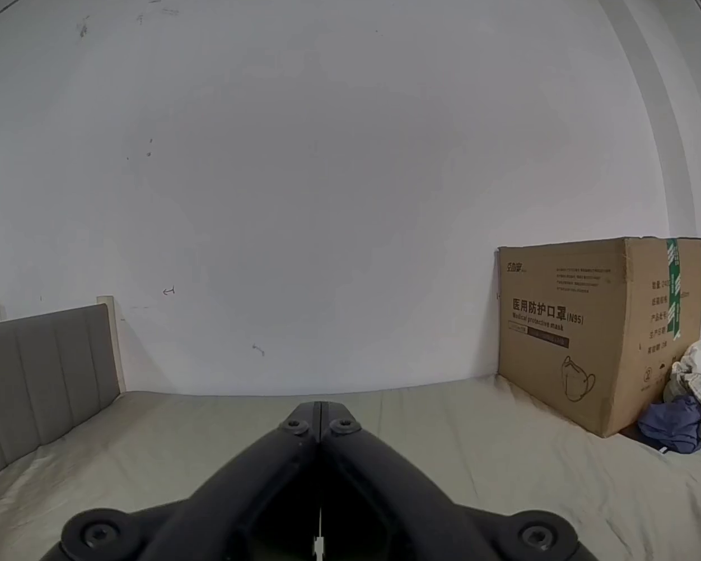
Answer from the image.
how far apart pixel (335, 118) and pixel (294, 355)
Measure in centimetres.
88.3 cm
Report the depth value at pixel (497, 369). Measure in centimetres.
119.0 cm
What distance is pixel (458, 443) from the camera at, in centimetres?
71.0 cm
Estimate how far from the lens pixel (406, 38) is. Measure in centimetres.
108.9 cm
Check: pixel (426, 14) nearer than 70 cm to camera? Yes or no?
no
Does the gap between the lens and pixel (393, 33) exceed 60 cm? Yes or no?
yes
